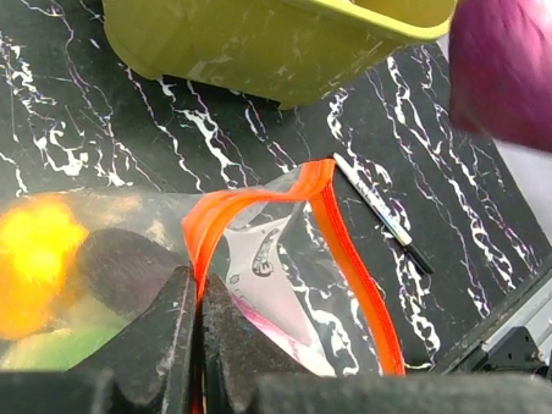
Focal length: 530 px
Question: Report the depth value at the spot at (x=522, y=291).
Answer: about 66.4 cm

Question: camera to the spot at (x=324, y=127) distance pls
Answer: about 56.3 cm

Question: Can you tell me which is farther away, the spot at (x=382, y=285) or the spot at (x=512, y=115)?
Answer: the spot at (x=382, y=285)

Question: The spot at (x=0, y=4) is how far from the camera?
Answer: about 40.3 cm

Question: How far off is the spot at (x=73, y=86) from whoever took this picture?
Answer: about 41.8 cm

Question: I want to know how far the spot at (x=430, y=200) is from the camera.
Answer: about 62.1 cm

